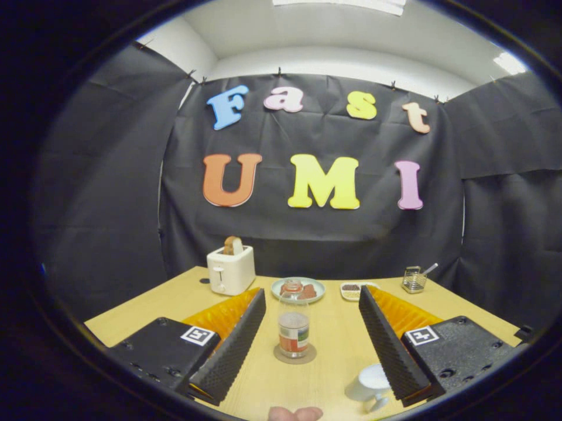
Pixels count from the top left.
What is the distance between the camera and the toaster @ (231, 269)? 60.5 centimeters
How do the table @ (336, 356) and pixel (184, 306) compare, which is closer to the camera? the table @ (336, 356)
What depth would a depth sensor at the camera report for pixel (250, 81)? 100.0 centimeters
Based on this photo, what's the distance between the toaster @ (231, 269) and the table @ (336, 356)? 44.3 centimeters
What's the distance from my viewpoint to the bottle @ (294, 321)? 28.9 centimeters
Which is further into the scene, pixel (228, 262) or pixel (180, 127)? pixel (180, 127)
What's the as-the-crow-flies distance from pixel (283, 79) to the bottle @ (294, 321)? 140.2 centimeters
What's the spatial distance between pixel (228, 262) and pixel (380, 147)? 99.7 centimeters
